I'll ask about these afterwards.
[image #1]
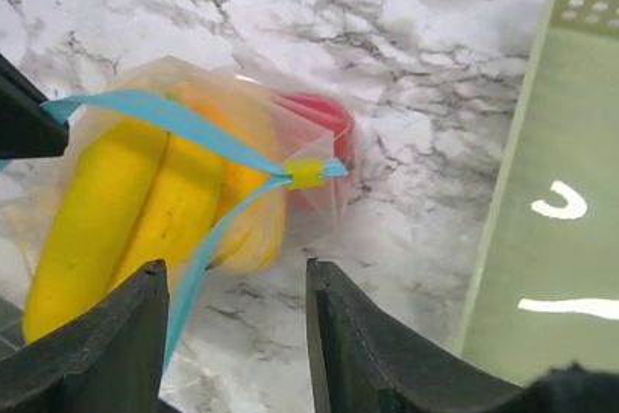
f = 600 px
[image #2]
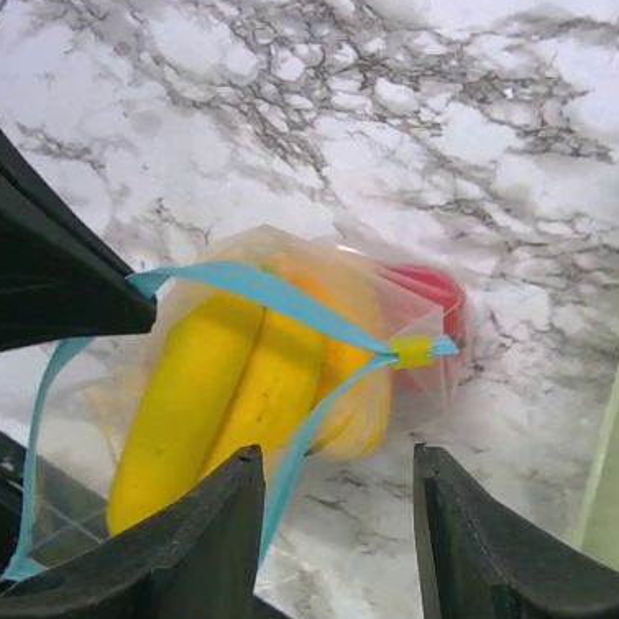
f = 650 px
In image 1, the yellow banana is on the left.
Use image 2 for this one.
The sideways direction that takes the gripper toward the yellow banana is left.
